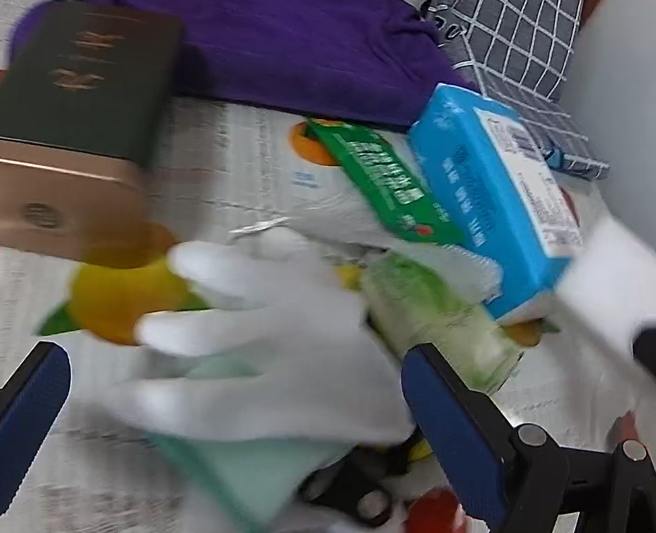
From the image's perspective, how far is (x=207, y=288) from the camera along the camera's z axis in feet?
0.553

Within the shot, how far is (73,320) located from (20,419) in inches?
3.56

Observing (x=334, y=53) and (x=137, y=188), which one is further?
(x=334, y=53)

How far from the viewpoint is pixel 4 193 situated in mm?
118

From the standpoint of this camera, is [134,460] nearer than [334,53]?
Yes

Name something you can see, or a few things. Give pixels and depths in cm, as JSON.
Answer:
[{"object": "rigid dark green tin", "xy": [80, 124], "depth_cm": 12.5}, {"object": "blue tissue pack", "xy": [490, 179], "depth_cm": 23.6}, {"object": "green packet", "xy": [388, 184], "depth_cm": 25.0}, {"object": "folded pale green cloth", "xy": [251, 471], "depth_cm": 12.7}, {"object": "soft pale-green wrapped pack", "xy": [436, 314], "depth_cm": 16.7}, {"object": "white glove", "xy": [264, 336], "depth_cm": 13.9}]

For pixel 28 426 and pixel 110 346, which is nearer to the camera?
pixel 28 426

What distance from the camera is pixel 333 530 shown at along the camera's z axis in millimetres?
146

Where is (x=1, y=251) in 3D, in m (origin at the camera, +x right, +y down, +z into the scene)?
(-0.144, -0.004, 0.146)

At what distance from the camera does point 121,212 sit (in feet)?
0.453

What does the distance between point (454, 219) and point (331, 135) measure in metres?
0.098

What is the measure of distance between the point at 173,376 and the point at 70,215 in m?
0.077

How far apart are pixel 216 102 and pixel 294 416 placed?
201 millimetres

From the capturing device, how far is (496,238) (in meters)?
0.233

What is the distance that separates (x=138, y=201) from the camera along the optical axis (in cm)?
13.5

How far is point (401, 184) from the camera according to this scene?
0.832 ft

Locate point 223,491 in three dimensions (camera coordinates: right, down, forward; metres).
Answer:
(-0.031, 0.077, 0.125)

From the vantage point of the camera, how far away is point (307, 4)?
0.362 metres
